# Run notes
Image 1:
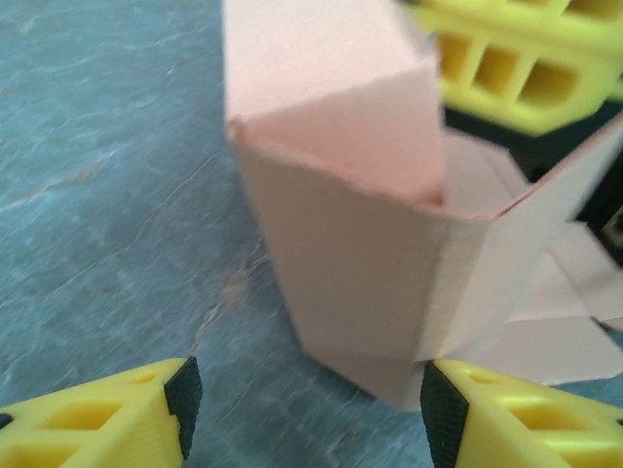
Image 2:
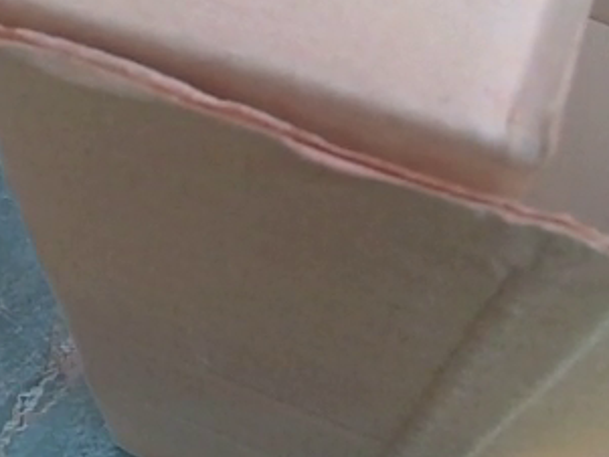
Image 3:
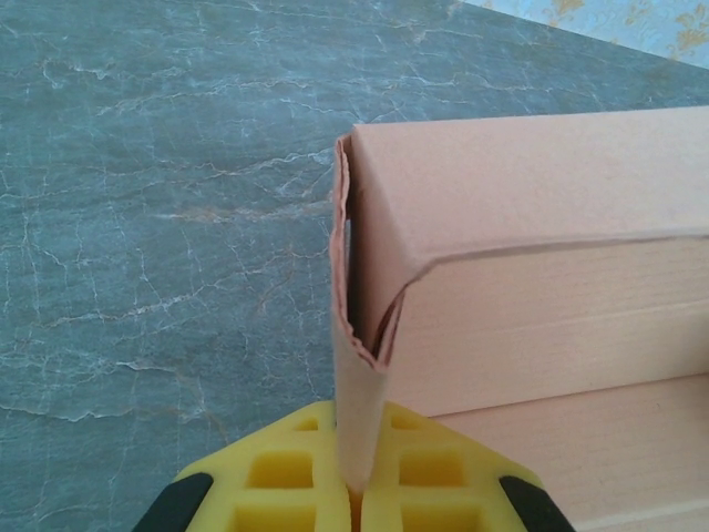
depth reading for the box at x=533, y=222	7.1 centimetres
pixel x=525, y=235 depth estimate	6.9 centimetres
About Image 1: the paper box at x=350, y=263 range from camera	7.5 centimetres
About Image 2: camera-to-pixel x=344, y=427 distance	8.8 centimetres
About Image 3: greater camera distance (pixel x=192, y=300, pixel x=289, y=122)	pixel x=289, y=122
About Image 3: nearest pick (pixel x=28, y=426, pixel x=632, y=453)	pixel x=632, y=453
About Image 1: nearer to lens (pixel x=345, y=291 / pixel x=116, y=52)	pixel x=345, y=291
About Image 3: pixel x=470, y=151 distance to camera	8.2 centimetres
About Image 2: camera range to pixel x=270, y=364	8.1 centimetres
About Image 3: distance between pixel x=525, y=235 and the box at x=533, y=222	0.4 centimetres
